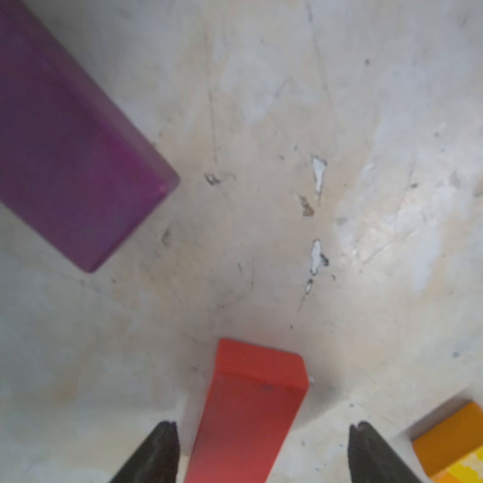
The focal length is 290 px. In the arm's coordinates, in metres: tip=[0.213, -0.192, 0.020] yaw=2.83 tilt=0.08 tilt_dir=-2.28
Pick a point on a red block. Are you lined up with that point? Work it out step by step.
Red block: pixel (246, 422)
Going straight down, the gripper lands at: (254, 427)
Offset right in the picture: about -0.003 m
Offset up in the picture: about 0.009 m
Picture right, in the arm's axes = (cos(yaw), sin(yaw)) = (cos(2.83), sin(2.83)) = (-0.952, 0.307)
Picture up, in the arm's axes = (-sin(yaw), cos(yaw)) = (-0.307, -0.952)
Move = offset right * picture right + offset up * picture up = -0.003 * (-0.952, 0.307) + 0.009 * (-0.307, -0.952) = (0.000, -0.009) m
Goal = tip + move = (0.213, -0.192) + (0.000, -0.009) = (0.213, -0.201) m
Distance to move = sqrt(0.000^2 + (-0.009)^2) = 0.009 m
Lined up (within 0.02 m)? 0.009 < 0.02, so yes
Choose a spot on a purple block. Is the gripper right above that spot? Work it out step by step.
Purple block: pixel (9, 120)
Going straight down, the gripper lands at: (254, 427)
Offset right in the picture: about -0.047 m
Offset up in the picture: about 0.086 m
Picture right, in the arm's axes = (cos(yaw), sin(yaw)) = (cos(2.83), sin(2.83)) = (-0.952, 0.307)
Picture up, in the arm's axes = (-sin(yaw), cos(yaw)) = (-0.307, -0.952)
Move = offset right * picture right + offset up * picture up = -0.047 * (-0.952, 0.307) + 0.086 * (-0.307, -0.952) = (0.018, -0.096) m
Goal = tip + move = (0.213, -0.192) + (0.018, -0.096) = (0.231, -0.288) m
Distance to move = sqrt(0.018^2 + (-0.096)^2) = 0.098 m
Lined up (within 0.02 m)? 0.098 >= 0.02, so no
